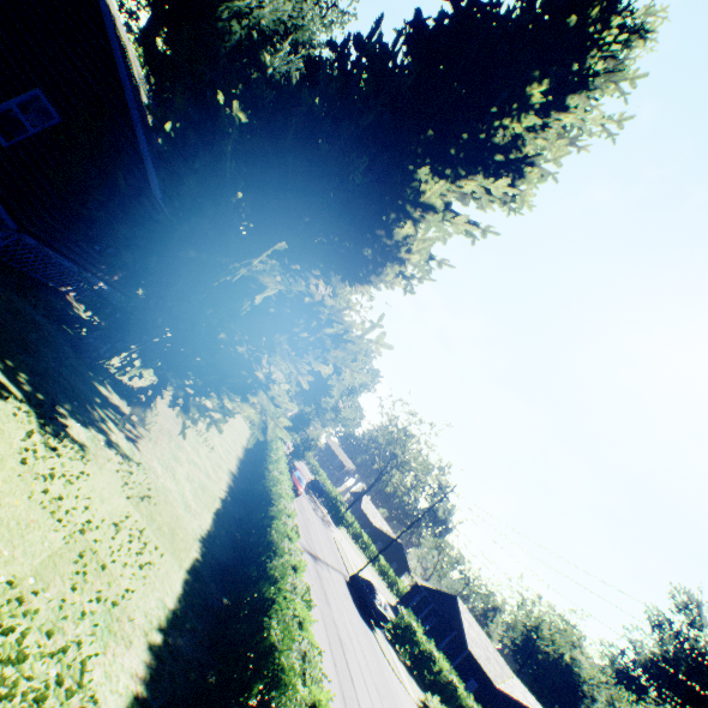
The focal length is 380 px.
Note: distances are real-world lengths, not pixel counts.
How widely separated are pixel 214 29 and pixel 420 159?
2290 cm

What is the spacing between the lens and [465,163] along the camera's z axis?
42.1 feet

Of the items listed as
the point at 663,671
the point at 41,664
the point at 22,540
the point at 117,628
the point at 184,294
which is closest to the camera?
the point at 41,664

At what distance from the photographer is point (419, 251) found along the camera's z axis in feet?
39.2

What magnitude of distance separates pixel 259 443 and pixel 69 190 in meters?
24.9

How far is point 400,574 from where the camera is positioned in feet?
244

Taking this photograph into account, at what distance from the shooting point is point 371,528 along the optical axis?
7576 centimetres

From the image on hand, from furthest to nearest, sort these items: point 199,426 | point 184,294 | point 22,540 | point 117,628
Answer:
point 199,426
point 184,294
point 117,628
point 22,540

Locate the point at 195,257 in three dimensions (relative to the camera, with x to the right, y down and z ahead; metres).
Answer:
(-3.72, -2.26, 8.98)

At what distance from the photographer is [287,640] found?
6095mm

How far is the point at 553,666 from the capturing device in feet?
189

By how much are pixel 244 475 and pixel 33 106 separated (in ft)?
66.9

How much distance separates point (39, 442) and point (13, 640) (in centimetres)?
363

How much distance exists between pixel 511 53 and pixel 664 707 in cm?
6845

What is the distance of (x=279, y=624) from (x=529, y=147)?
17.1m

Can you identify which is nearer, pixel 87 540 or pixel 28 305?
pixel 87 540

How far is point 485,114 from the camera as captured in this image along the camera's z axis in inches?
479

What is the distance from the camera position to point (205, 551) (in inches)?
401

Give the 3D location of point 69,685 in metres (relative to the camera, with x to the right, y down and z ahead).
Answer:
(-3.33, 3.87, 4.48)

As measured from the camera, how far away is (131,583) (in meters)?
6.65

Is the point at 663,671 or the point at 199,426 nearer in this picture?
the point at 199,426

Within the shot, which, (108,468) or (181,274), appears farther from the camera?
(181,274)

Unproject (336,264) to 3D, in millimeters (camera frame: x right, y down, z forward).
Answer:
(-609, -3120, 13390)
